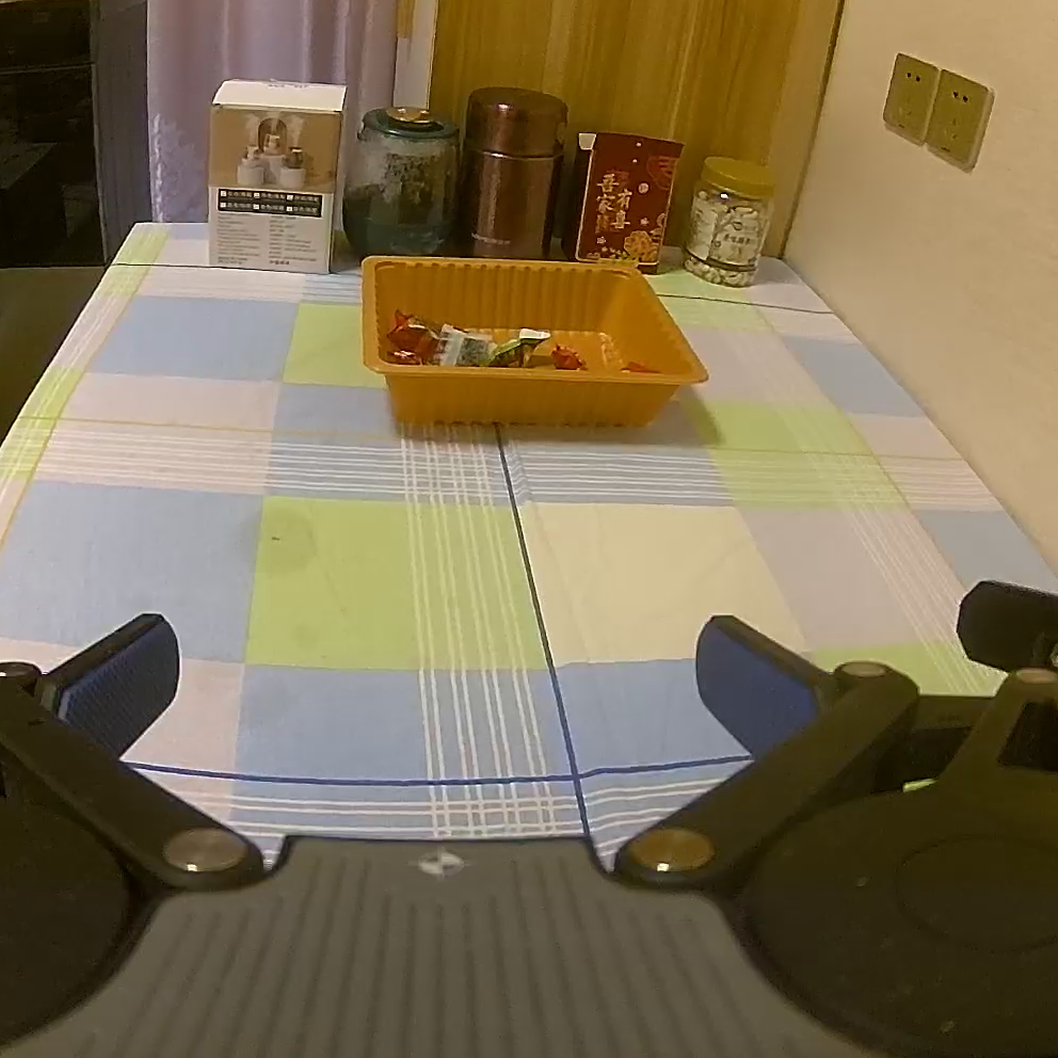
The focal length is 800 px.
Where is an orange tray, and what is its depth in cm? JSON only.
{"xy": [598, 309], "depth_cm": 77.2}
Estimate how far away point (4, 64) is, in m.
0.826
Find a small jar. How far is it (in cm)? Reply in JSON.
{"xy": [735, 194], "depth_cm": 86.1}
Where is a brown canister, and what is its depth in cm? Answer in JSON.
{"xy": [515, 131], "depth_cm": 79.9}
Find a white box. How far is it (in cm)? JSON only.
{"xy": [273, 131], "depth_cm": 74.1}
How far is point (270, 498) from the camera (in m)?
0.542
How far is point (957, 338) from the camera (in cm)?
67.8
